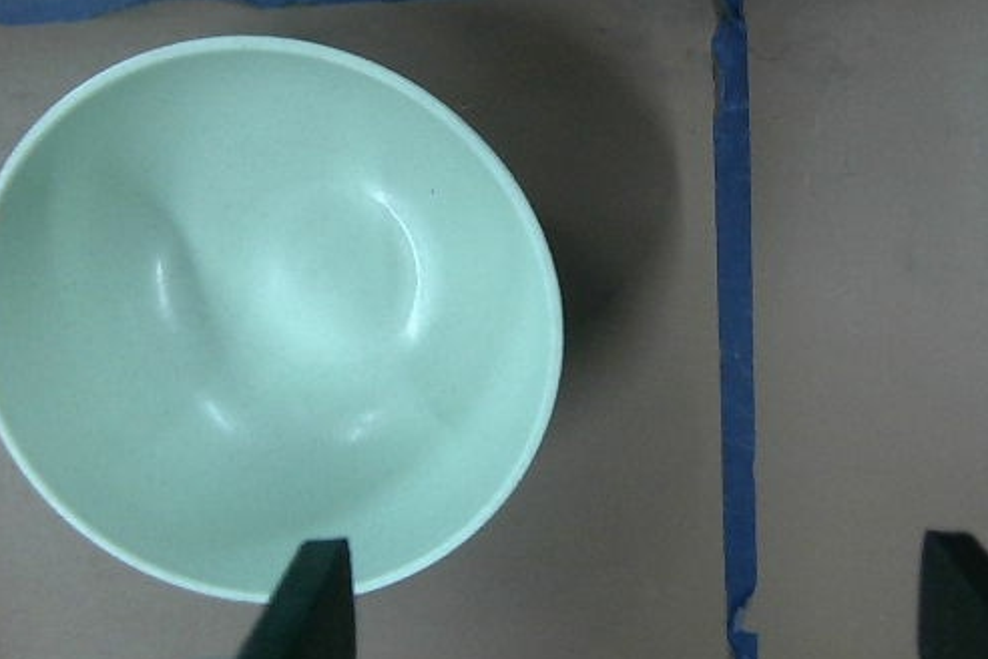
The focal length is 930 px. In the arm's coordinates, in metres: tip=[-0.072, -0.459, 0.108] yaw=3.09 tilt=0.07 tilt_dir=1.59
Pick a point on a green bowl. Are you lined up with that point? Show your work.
Green bowl: pixel (266, 312)
Where the gripper would land: (603, 356)
Error right in the image ≈ -0.096 m
Error up in the image ≈ 0.016 m
Image right, in the arm's axes = (cos(yaw), sin(yaw)) = (cos(3.09), sin(3.09)) = (-0.999, 0.052)
Image up, in the arm's axes = (-sin(yaw), cos(yaw)) = (-0.052, -0.999)
Move = error right · image right + error up · image up = -0.096 · (-0.999, 0.052) + 0.016 · (-0.052, -0.999) = (0.095, -0.021) m
Goal = tip + move = (-0.072, -0.459) + (0.095, -0.021) = (0.023, -0.480) m
Distance to move = √(0.095² + (-0.021)²) = 0.097 m
Lined up (within 0.02 m)? 0.097 ≥ 0.02, so no
